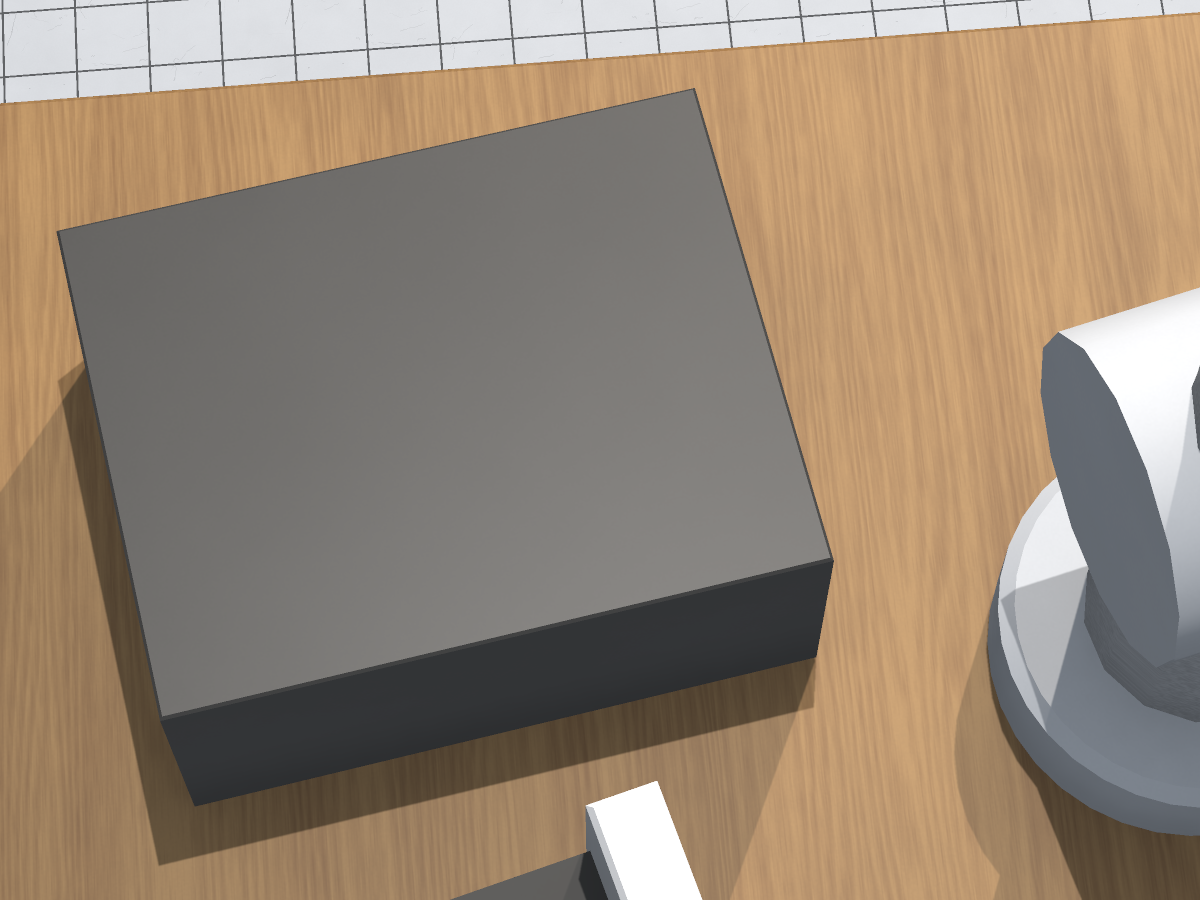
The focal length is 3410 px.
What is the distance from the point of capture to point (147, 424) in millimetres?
882

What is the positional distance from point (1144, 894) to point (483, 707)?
18.5 cm

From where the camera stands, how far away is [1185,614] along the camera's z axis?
0.77 meters

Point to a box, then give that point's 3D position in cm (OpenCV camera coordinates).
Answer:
(445,445), at (-4.0, -0.1, 88.0)

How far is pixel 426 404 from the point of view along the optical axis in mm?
884

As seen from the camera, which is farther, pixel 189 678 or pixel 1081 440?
pixel 189 678

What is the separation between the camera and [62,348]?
3.205 ft

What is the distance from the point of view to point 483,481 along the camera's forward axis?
0.88m

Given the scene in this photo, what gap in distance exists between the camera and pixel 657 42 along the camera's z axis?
81.29 inches

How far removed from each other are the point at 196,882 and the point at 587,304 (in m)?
0.19

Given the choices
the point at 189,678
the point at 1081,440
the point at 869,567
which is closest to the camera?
the point at 1081,440

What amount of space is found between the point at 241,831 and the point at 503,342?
6.04 inches

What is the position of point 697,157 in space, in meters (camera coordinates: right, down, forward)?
(0.026, -0.078, 0.911)

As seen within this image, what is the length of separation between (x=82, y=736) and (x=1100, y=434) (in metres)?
0.31

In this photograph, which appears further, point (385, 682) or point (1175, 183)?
point (1175, 183)

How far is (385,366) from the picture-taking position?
88.8 centimetres

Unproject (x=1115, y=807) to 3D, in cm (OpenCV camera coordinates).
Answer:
(13.8, 9.6, 91.2)

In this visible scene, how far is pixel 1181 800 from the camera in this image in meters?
0.89
